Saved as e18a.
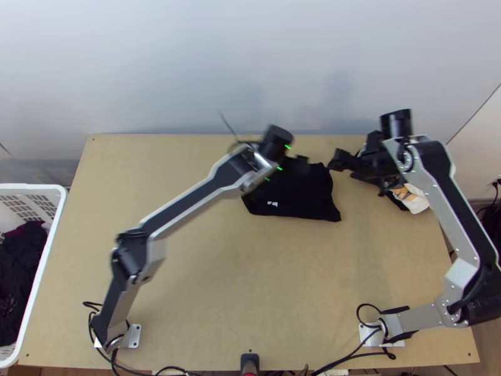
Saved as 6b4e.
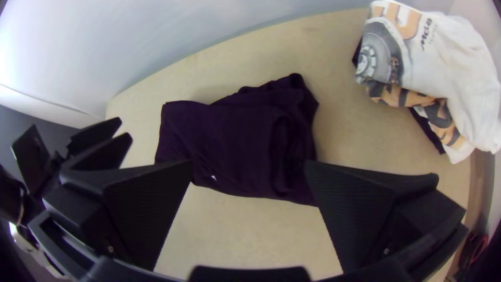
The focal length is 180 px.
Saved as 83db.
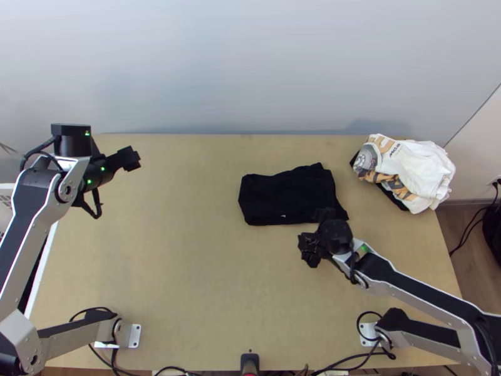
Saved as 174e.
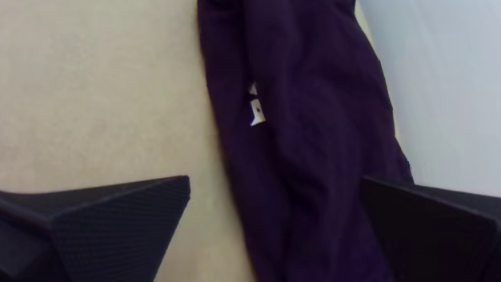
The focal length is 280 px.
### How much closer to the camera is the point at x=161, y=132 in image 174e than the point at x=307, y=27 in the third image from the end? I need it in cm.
16.0 centimeters

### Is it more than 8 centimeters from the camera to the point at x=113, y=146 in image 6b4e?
Yes

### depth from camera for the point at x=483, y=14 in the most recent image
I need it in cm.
About 30.8 centimeters

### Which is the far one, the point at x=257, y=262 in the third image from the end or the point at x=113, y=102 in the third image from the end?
The point at x=113, y=102 in the third image from the end

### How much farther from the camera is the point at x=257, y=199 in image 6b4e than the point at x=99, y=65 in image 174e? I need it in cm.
15.6 centimeters

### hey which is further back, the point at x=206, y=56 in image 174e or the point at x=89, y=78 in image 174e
The point at x=206, y=56 in image 174e

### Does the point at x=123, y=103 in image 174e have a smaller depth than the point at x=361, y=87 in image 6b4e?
Yes

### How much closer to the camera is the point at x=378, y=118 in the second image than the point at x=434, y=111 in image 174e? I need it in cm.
17.2 centimeters

